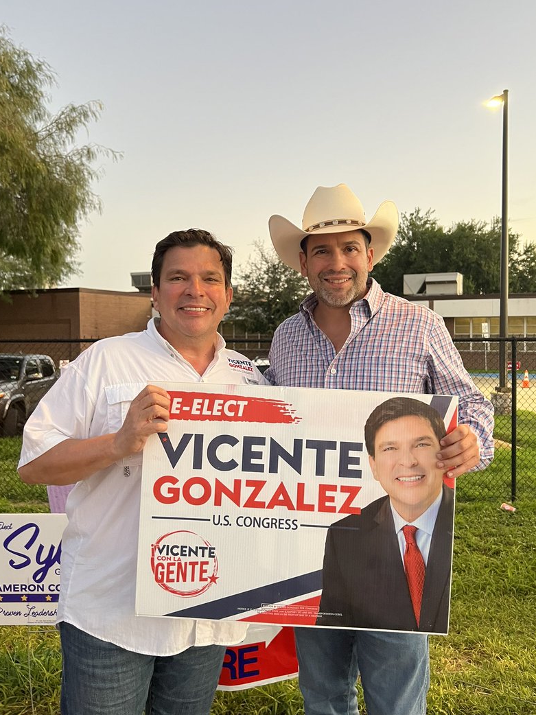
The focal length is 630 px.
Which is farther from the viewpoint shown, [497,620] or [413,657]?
[497,620]

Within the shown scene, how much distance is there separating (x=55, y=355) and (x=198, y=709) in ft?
71.2

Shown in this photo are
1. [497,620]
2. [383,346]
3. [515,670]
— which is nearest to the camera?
[383,346]

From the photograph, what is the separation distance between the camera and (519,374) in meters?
31.4

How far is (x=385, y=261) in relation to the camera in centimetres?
6900

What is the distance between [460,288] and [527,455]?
38.1m

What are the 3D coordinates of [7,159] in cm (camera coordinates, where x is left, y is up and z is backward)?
(618, 471, -1504)

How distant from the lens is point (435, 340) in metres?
2.42

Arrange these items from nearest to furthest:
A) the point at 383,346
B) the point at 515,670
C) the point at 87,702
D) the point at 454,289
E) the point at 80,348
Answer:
the point at 87,702, the point at 383,346, the point at 515,670, the point at 80,348, the point at 454,289

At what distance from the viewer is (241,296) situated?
31030 mm

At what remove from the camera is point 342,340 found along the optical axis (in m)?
2.52

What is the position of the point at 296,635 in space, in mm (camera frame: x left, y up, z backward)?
(-110, -1056, -2406)

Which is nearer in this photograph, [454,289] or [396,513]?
[396,513]

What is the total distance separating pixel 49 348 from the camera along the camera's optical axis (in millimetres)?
26171

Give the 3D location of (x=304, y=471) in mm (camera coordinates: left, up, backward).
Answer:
(-116, -364, -2012)

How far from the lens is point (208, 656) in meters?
2.10

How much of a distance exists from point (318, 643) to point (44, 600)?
1.56 m

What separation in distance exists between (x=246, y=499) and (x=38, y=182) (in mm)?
15783

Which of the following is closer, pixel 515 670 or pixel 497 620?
pixel 515 670

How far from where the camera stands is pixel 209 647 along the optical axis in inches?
82.5

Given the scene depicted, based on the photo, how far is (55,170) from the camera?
16.9 metres

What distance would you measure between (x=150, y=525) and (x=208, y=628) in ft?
1.36

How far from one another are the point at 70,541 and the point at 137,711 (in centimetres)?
57
